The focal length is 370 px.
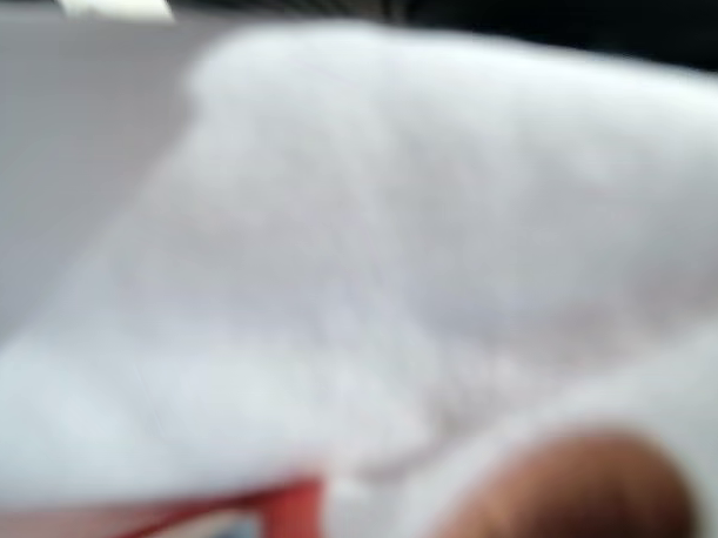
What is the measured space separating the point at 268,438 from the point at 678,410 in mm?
89

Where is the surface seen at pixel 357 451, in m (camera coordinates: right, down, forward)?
(0.000, 0.038, 0.074)

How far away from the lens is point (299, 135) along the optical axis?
9.6 centimetres

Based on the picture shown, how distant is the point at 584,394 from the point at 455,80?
0.270 ft

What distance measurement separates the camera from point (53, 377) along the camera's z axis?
80 millimetres

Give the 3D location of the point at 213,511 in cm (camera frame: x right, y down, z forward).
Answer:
(-2.9, 4.9, 7.2)

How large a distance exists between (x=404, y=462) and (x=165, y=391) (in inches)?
2.09

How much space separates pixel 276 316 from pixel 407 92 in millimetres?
65

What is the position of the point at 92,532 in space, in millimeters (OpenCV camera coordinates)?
(-54, 54, 72)

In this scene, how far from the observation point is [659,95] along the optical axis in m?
0.091

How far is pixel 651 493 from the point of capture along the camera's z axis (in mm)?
74

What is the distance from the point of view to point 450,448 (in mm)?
76

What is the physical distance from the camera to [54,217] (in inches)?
3.80

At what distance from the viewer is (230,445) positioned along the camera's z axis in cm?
7.4

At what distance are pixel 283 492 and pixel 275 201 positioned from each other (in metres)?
0.064

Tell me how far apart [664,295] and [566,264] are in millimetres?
23

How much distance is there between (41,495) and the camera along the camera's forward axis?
0.073 m

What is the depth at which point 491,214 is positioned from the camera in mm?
91
